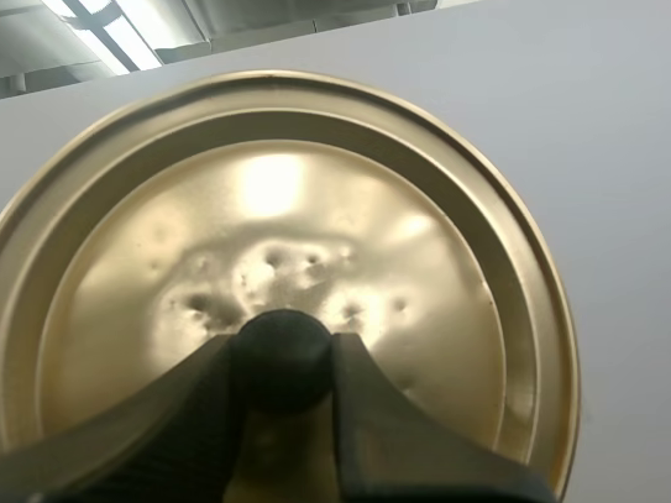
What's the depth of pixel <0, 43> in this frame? 199.1 centimeters
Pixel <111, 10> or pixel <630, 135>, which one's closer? pixel <630, 135>
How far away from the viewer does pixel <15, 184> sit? 44.0 centimeters
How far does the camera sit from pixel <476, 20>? 43.7 centimeters
